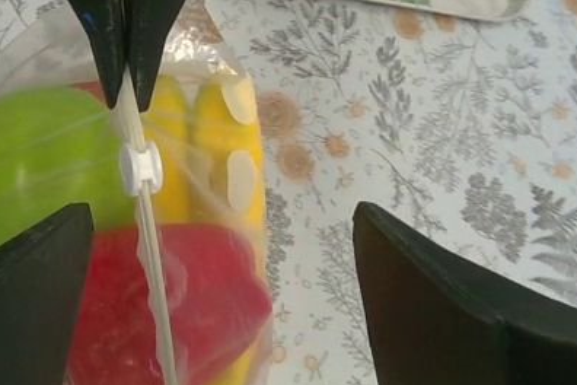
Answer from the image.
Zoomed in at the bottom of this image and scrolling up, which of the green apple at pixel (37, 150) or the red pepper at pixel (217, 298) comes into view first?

the red pepper

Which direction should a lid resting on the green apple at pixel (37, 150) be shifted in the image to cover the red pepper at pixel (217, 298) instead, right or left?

right

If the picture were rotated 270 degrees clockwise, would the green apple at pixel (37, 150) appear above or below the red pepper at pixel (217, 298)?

below

